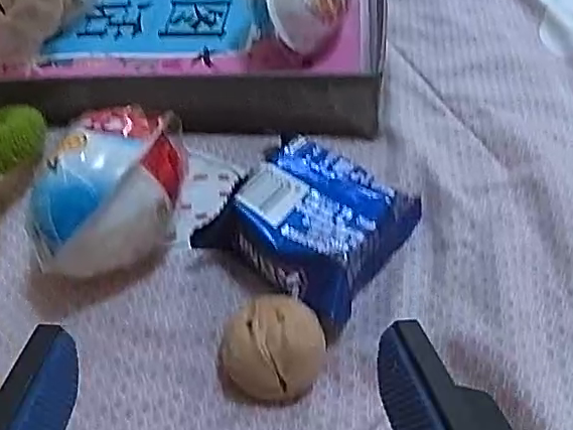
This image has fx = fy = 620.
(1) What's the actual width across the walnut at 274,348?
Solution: 34mm
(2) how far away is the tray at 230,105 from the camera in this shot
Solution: 272mm
